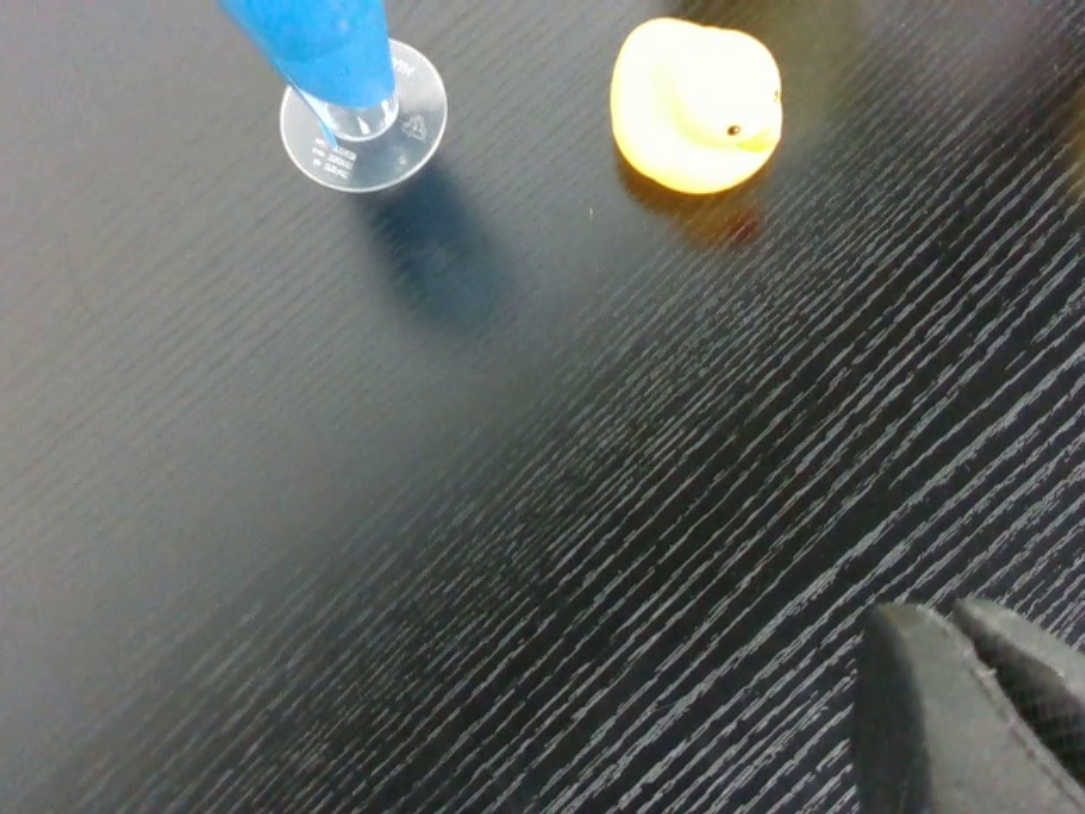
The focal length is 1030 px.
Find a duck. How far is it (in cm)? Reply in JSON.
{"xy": [695, 89], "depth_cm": 28.2}
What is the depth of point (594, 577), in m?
0.282
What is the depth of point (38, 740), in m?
0.281
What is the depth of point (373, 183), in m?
0.324
